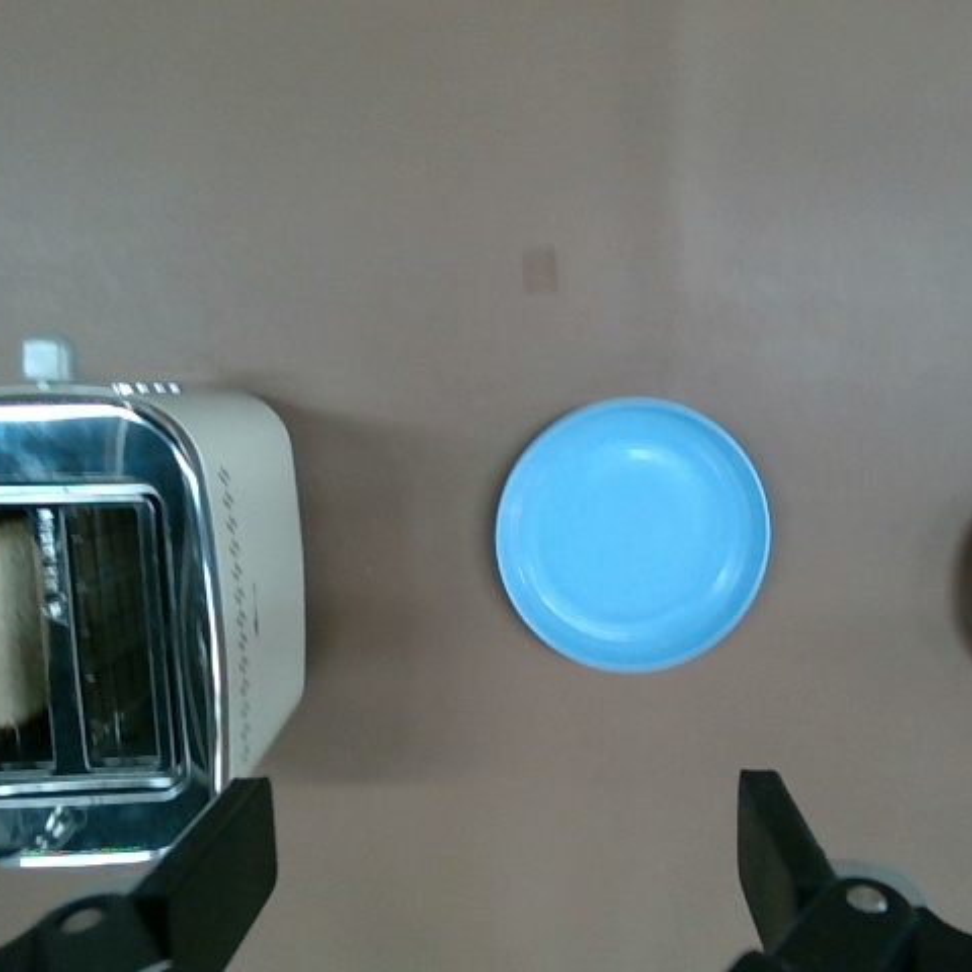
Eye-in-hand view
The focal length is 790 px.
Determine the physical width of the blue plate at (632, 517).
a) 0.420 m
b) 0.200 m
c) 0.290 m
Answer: b) 0.200 m
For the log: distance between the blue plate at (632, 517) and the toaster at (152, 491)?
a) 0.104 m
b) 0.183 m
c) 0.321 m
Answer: c) 0.321 m
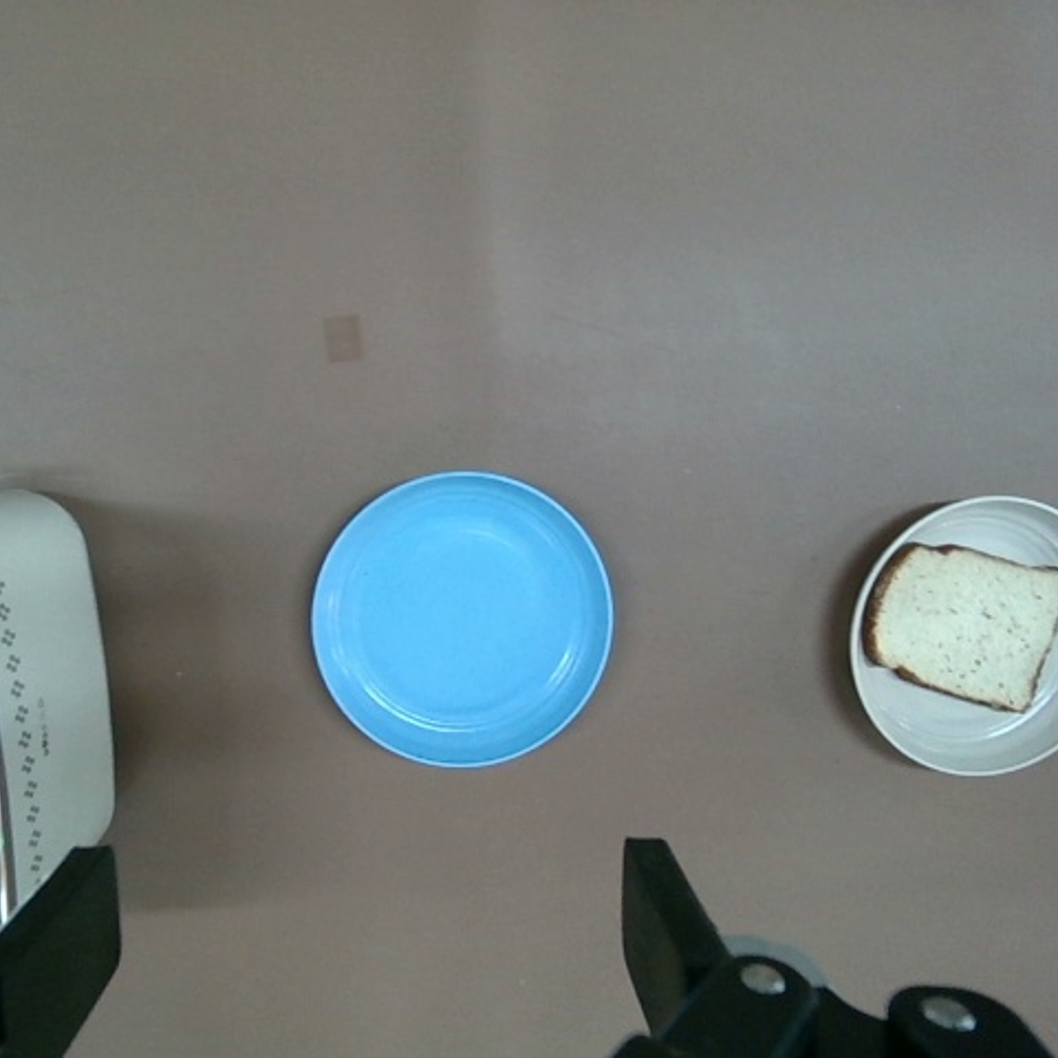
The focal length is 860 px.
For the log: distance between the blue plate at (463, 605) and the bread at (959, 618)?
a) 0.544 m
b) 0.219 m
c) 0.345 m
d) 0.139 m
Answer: c) 0.345 m
